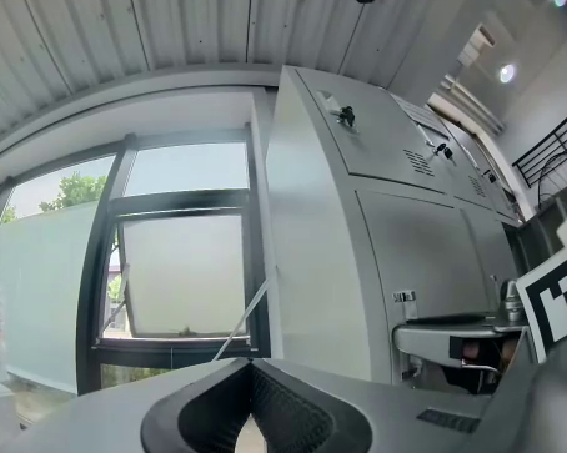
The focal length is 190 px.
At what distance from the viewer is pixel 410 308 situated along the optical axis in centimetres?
20.9

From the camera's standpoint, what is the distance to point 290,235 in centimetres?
48.9

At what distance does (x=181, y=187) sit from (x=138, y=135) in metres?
0.690

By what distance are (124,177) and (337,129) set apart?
139.9cm

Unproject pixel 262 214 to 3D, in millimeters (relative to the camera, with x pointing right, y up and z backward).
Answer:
(-103, 65, -963)

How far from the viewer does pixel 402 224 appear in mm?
272

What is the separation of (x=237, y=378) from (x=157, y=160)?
159.6cm

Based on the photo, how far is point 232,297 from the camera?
98.9cm

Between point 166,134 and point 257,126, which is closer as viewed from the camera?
point 257,126

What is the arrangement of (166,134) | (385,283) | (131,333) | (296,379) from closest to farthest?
1. (296,379)
2. (385,283)
3. (131,333)
4. (166,134)

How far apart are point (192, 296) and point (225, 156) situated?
1014mm

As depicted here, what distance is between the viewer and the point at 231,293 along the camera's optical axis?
39.15 inches

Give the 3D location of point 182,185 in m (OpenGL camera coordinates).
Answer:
(-0.665, 0.301, -1.170)

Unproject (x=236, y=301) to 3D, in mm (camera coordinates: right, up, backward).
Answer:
(-261, -425, -987)

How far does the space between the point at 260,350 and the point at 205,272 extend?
543mm

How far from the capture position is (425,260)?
25.3cm

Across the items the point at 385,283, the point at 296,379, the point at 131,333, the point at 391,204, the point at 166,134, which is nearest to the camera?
the point at 296,379

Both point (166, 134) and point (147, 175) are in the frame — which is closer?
point (147, 175)

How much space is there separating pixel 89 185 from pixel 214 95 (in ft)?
3.802

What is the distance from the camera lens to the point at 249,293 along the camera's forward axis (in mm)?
964

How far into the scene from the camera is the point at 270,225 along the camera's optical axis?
77.5cm

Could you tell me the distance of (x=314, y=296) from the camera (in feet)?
1.085

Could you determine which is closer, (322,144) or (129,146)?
(322,144)
